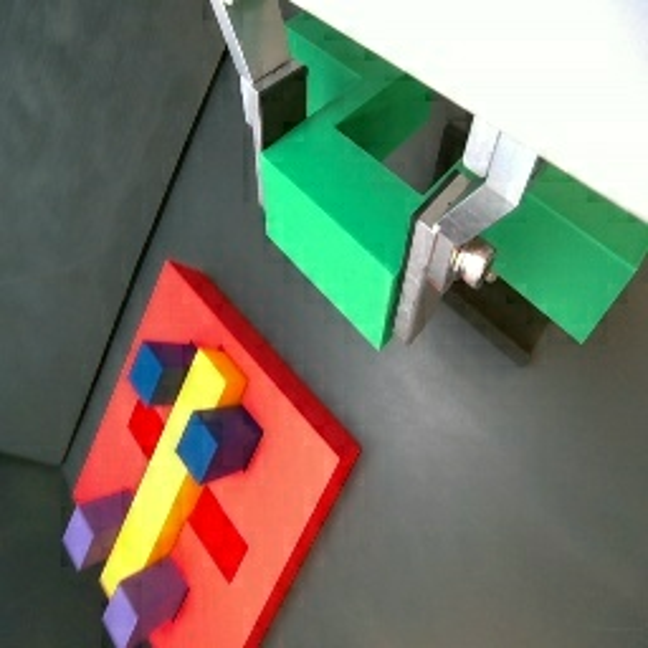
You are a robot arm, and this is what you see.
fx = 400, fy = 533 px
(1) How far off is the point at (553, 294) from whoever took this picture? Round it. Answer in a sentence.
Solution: The point at (553, 294) sits about 15 centimetres away.
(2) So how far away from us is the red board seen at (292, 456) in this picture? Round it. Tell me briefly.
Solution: Close to 32 centimetres.
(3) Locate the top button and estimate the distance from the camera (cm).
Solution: I don't see the top button anywhere in the frame.
